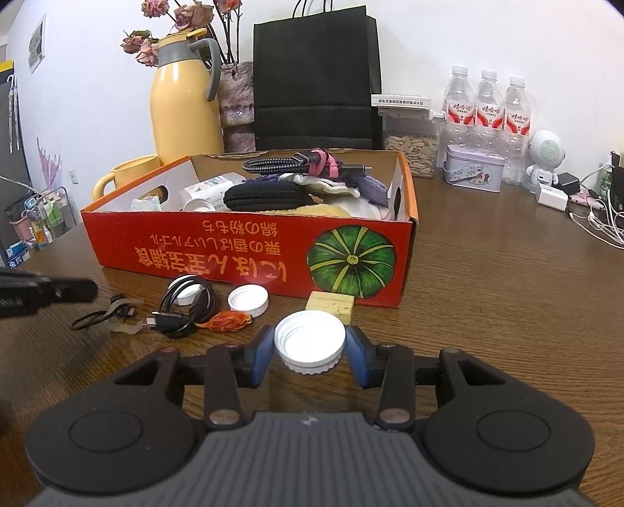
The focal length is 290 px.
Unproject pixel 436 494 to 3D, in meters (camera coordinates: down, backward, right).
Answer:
(0.038, -0.032, 0.020)

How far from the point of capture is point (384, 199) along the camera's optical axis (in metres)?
0.251

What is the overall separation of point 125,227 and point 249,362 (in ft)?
0.683

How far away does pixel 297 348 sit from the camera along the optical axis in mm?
148

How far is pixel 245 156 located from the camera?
401mm

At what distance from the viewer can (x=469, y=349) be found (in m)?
0.166

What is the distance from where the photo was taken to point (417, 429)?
2.09 inches

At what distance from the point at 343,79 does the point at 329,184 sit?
1.145 feet

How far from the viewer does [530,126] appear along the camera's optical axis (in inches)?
16.77

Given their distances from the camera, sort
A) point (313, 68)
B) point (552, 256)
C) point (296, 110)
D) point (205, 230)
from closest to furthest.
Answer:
1. point (205, 230)
2. point (552, 256)
3. point (313, 68)
4. point (296, 110)

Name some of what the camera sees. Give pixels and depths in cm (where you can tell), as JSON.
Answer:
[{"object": "orange wrapper", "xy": [226, 322], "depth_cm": 19.0}, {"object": "red box", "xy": [250, 254], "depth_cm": 20.7}, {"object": "white cap", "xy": [310, 343], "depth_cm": 14.8}, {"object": "small tan block", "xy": [330, 306]}, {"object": "black cable", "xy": [183, 308]}]

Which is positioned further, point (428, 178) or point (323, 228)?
point (428, 178)

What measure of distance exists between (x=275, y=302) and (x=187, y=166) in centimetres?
31.4

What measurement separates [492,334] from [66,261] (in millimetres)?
488

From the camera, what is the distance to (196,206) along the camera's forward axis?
0.325m

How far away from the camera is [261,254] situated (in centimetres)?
20.4

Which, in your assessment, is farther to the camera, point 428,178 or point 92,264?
point 428,178

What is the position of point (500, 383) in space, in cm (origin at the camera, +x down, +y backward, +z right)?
(3.4, -6.4, 5.3)
